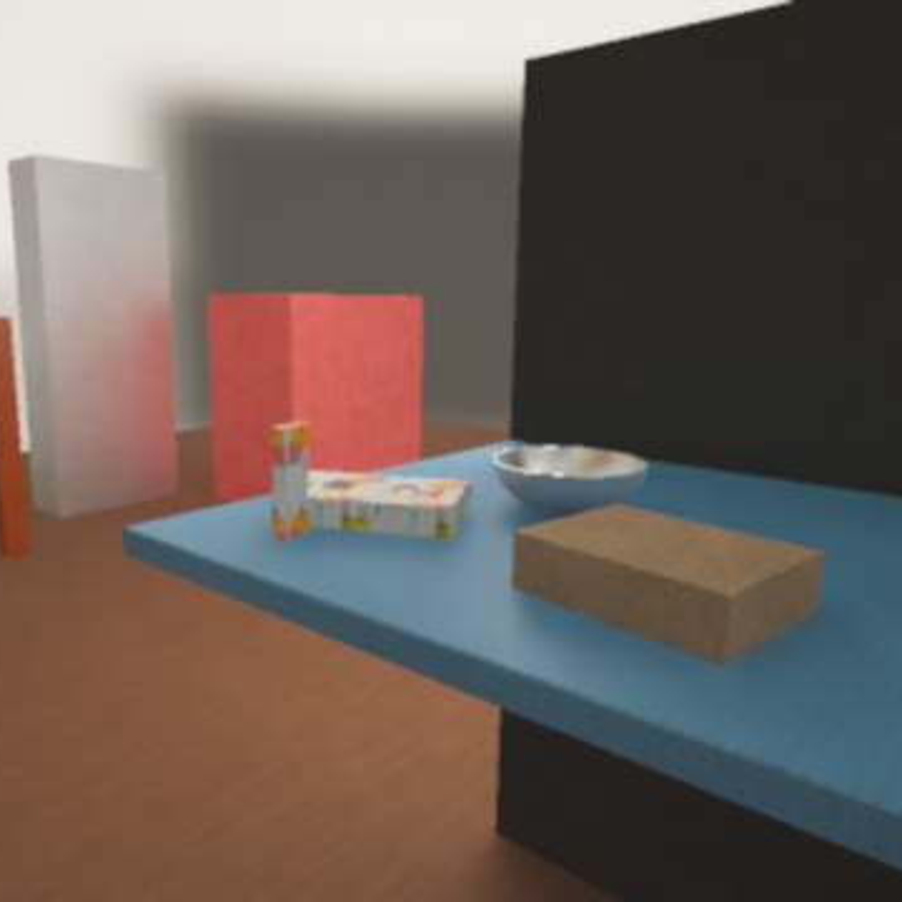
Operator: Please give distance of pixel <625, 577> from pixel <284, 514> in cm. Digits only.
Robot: 33.5
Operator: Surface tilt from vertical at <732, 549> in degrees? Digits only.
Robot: 90
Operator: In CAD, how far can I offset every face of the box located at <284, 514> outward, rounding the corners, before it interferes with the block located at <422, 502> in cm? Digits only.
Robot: 1.1
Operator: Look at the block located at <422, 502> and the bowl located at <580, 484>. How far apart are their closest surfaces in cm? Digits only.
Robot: 3.0
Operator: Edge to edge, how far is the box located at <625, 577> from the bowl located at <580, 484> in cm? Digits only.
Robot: 9.0
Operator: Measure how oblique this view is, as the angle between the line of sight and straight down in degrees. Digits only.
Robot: 79
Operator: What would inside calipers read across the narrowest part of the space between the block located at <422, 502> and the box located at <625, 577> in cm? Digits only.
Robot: 12.9
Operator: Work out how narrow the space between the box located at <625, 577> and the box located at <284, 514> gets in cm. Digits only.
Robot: 23.2
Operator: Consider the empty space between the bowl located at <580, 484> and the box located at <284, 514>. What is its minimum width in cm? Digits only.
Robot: 21.6
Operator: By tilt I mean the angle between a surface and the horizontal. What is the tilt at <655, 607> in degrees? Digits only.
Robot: 90
